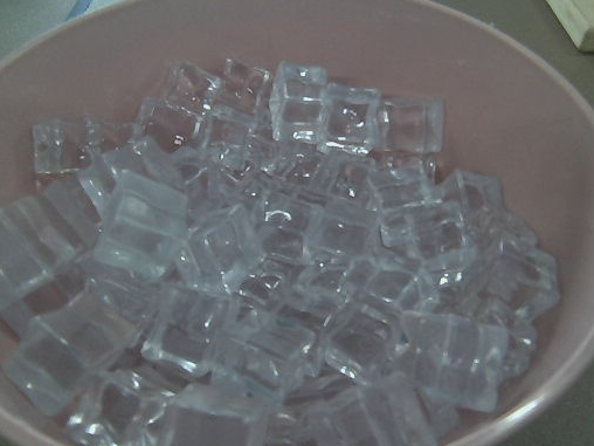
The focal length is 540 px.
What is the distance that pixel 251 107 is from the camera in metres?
0.230

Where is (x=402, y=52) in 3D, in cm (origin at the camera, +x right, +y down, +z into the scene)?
(4.5, -7.2, 23.0)

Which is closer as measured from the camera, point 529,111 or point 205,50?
point 529,111

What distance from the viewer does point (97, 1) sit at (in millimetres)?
417

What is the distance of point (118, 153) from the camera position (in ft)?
0.632

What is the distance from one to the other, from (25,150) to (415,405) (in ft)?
0.510

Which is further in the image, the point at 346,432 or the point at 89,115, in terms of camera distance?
the point at 89,115

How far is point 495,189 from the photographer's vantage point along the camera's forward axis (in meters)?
0.207

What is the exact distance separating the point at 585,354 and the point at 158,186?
0.432 ft

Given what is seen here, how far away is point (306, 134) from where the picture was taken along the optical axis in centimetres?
22.3

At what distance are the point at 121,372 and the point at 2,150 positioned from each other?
8.9cm

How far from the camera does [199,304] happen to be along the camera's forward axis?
6.78 inches

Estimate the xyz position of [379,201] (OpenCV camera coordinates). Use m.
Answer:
(0.031, -0.008, 0.205)

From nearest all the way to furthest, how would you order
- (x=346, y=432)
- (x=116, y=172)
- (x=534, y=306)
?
(x=346, y=432) → (x=534, y=306) → (x=116, y=172)

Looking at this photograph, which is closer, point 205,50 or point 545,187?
point 545,187

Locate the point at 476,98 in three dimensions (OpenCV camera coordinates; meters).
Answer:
(0.072, -0.050, 0.217)

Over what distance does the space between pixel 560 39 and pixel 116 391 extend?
379 mm

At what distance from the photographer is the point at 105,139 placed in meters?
0.207

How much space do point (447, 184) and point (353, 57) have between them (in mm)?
71

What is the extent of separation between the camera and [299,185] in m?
0.213

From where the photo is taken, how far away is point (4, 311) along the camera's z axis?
6.30 inches

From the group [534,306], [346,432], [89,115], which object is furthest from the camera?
[89,115]

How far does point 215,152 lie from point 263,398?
10.0cm
